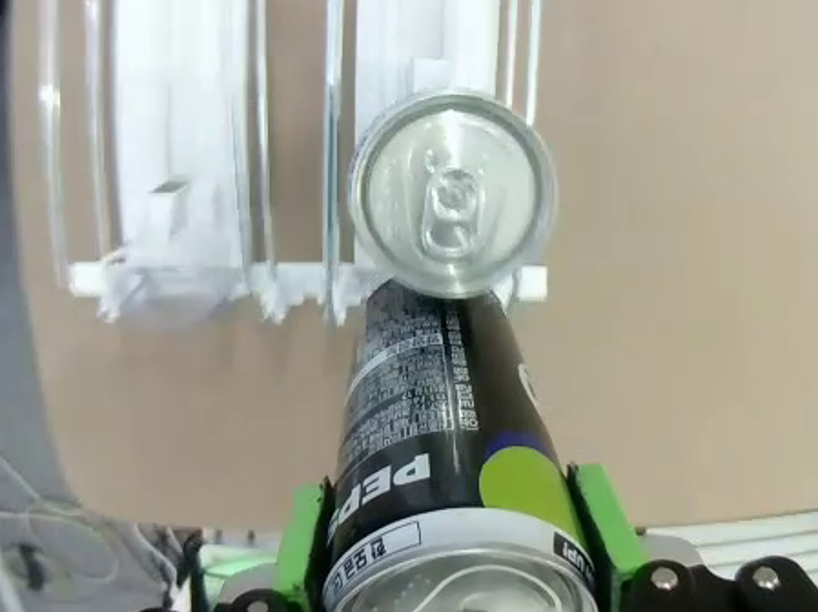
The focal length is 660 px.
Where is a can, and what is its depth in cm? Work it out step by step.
Position in the image: (450, 188)
Endpoints: (350, 194), (556, 194)
Span in pixels = 556 - 350 = 206 px
Real span ~ 5.6 cm
Depth = focal length * real span / span in pixels = 660 * 5.6 / 206 = 17.9 cm
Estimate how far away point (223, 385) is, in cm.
35.5
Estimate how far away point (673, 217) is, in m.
0.336
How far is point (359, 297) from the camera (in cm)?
32.9
